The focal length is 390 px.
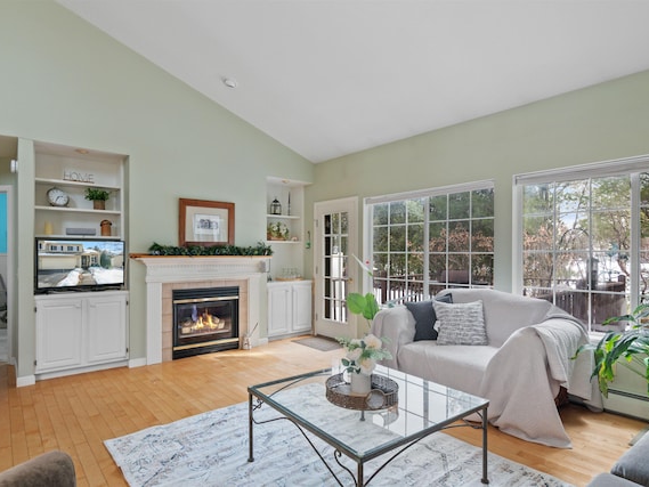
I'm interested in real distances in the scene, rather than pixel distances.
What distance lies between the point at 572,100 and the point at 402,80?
1.43 metres

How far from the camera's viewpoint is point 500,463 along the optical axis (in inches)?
91.2

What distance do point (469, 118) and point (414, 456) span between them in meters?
3.17

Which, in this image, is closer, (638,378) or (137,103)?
(638,378)

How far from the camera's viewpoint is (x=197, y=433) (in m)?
2.65

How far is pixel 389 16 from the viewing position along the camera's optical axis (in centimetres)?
304

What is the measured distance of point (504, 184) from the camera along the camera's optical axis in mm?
3779

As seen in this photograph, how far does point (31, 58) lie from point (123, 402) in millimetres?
3319

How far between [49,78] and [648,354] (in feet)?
17.8

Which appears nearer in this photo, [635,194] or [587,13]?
[587,13]

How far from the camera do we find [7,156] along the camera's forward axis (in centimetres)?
439

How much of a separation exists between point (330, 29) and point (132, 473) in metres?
3.52

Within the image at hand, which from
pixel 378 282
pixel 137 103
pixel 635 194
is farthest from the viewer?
pixel 378 282

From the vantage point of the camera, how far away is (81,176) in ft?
13.9

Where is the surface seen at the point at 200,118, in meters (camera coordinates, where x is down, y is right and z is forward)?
(-1.57, -1.56, 4.80)

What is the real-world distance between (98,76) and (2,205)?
410cm

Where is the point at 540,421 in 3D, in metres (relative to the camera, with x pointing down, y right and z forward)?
(1.15, 1.39, 2.58)

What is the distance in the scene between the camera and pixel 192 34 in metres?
3.81

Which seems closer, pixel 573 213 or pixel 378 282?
pixel 573 213

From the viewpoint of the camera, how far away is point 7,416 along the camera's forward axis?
2.91m

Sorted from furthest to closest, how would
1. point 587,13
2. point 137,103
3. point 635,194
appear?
point 137,103
point 635,194
point 587,13

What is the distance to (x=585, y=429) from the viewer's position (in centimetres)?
283

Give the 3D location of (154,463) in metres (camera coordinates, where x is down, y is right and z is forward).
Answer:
(1.31, -1.01, 2.27)
